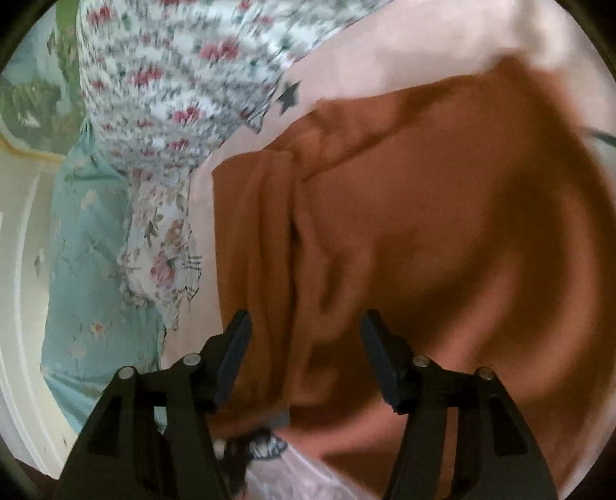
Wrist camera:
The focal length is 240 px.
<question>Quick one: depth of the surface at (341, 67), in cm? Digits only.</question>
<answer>16.8</answer>
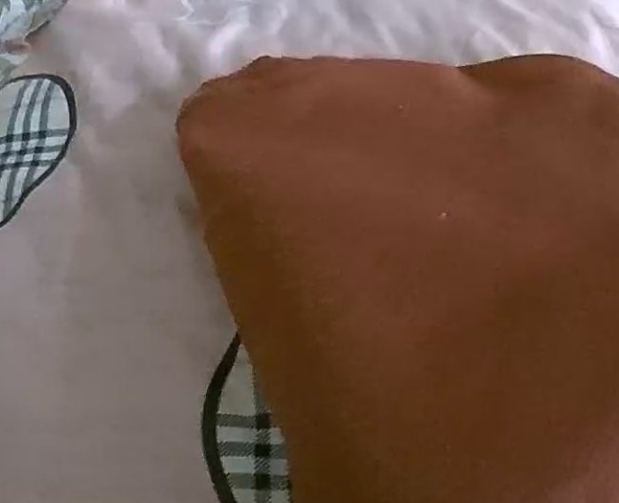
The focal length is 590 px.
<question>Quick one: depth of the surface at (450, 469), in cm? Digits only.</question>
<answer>15.8</answer>
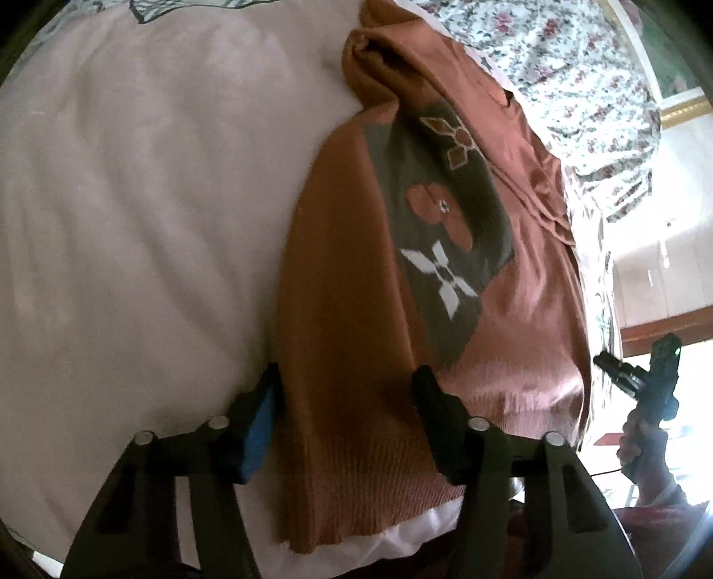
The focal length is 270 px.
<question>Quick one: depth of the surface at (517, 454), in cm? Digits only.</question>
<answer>6.4</answer>
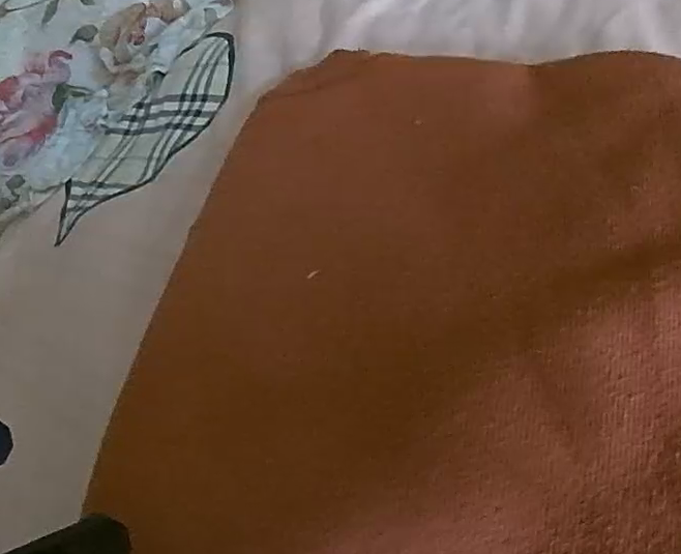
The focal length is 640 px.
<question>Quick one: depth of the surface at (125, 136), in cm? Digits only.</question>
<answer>50.3</answer>
